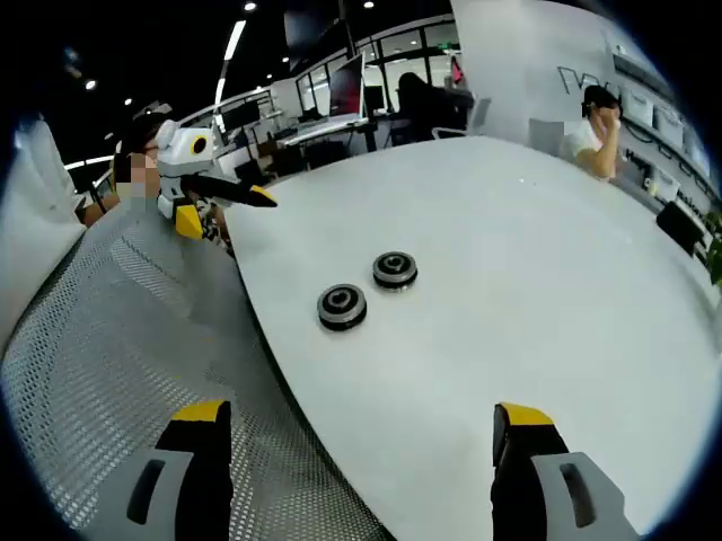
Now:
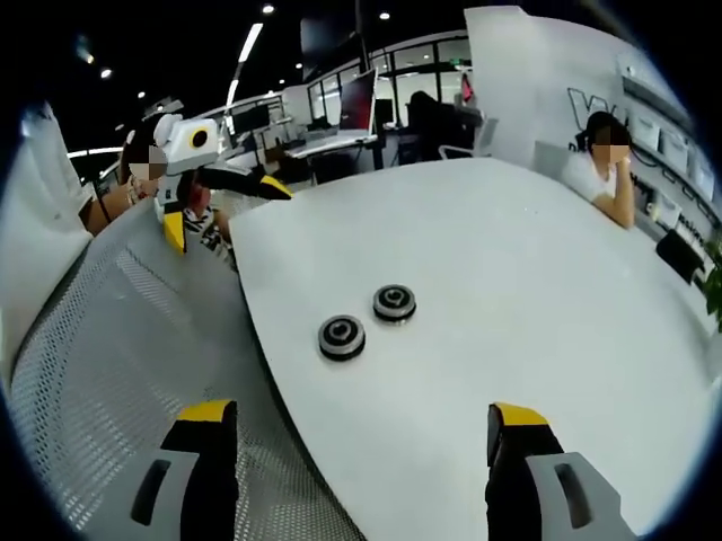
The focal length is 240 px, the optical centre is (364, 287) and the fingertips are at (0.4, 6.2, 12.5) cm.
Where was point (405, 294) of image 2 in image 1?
[405, 260]
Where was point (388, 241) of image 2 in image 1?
[385, 215]
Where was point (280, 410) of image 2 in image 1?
[284, 393]
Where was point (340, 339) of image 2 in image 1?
[339, 307]
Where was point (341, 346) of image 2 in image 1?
[341, 314]
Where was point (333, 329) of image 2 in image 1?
[332, 298]
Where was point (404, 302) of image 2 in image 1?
[404, 268]
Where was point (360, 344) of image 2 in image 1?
[361, 312]
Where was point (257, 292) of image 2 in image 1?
[254, 273]
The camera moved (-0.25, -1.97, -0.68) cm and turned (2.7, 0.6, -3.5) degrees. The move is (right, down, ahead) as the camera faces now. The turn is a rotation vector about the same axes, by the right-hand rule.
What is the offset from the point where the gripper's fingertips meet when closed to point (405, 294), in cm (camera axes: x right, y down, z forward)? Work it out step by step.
In image 1: (405, 260)
Lens distortion: small
With the camera's turn undone = (405, 260) rotated by (-2.7, -0.6, 3.5) degrees = (403, 274)
Shift in y = 274 - 294 = -20 px
Pixels from centre = 274 - 287 = -13 px
Depth = (focal length * move down - pixels from centre * move ahead) / shift = (240 * (-1.97) - (-13) * (-0.68)) / (-20) = (-472.8 - 8.84) / (-20) = -481.64 / (-20) = 24.1 cm
Right of the camera = (x - centre x) * depth / focal length = (405 - 364) * 24.1 / 240 = 4.1 cm
Down from the camera = (y - centre y) * depth / focal length = (294 - 287) * 24.1 / 240 = 0.7 cm
Offset = (right, down, depth) - fingertips = (4.1, 0.7, 24.1) - (0.4, 6.2, 12.5) = (3.7, -5.5, 11.6) cm
Between the fingers? no
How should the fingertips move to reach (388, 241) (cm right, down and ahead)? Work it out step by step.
In image 1: (385, 215)
Lens distortion: too large to triangulate
Estimated depth ≈ 35.3 cm
Right of the camera ≈ 3.7 cm
Down from the camera ≈ -6.9 cm
Offset = (right, down, depth) - fingertips = (3.7, -6.9, 35.3) - (0.4, 6.2, 12.5) = (3.3, -13.1, 22.8) cm
Between the fingers? no
